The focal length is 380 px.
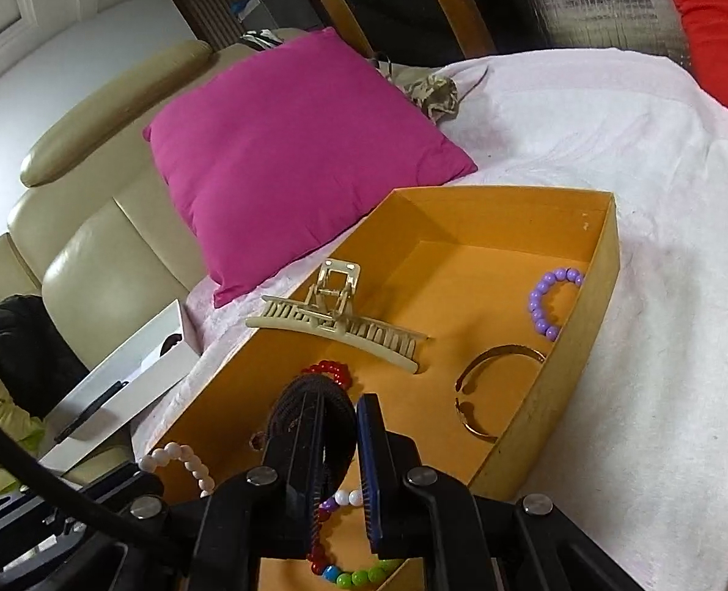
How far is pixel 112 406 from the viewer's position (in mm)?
372

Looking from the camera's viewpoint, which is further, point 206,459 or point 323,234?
point 323,234

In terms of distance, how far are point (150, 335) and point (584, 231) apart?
0.543m

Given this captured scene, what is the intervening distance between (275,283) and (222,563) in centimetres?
41.3

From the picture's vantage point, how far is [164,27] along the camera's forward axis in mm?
2991

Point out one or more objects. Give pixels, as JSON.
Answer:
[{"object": "gold bangle", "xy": [495, 394]}, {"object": "hair tie", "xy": [285, 412]}, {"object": "purple bead bracelet", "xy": [550, 302]}]

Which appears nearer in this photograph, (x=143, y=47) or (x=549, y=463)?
(x=549, y=463)

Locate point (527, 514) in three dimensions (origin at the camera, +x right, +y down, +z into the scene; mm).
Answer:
(37, 47, 67)

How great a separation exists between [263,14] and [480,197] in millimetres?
4488

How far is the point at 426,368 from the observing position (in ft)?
0.797

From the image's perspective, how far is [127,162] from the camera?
58.4 cm

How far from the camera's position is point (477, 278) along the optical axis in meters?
0.282

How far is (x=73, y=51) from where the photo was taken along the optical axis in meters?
2.411

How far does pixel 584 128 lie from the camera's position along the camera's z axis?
392 mm

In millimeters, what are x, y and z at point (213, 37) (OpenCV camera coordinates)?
(-1713, -3096, 3423)

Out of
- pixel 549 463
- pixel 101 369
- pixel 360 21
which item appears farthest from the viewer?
pixel 360 21

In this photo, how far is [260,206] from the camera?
436mm

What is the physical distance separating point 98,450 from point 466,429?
1.600 ft
